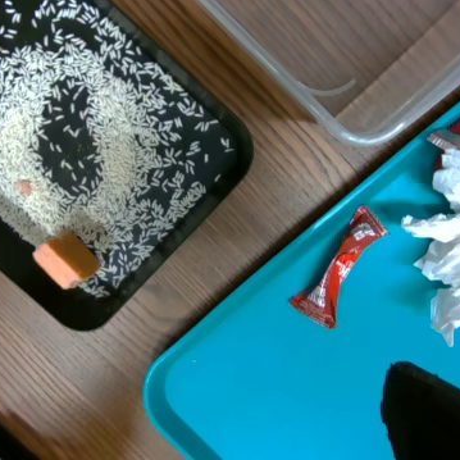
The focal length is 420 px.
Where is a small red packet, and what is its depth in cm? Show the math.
Location: (338, 267)
Endpoints: (310, 318), (379, 222)
Span in the image = √((379 - 310)² + (318 - 222)²) = 118 px
Real span ≈ 8.1 cm
Distance from the camera = focal length · real span / span in the image = 420 · 8.1 / 118 = 28.8 cm
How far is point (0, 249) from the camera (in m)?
0.312
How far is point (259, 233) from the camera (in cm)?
30.7
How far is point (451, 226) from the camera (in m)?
0.255
